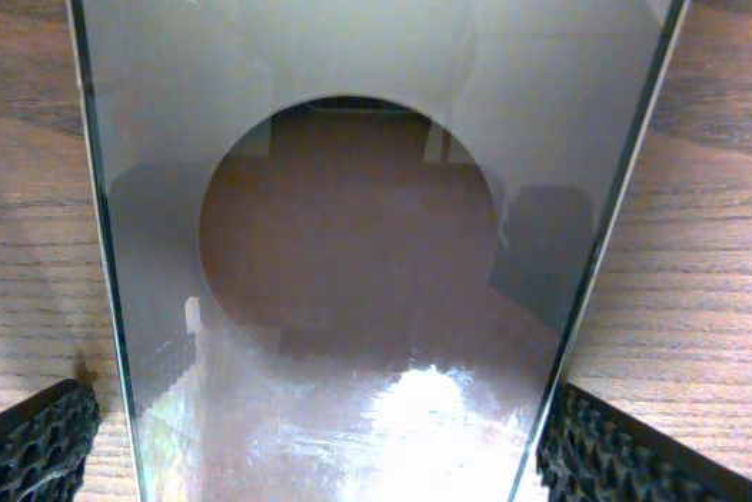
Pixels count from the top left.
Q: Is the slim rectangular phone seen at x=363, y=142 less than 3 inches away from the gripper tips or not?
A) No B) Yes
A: B
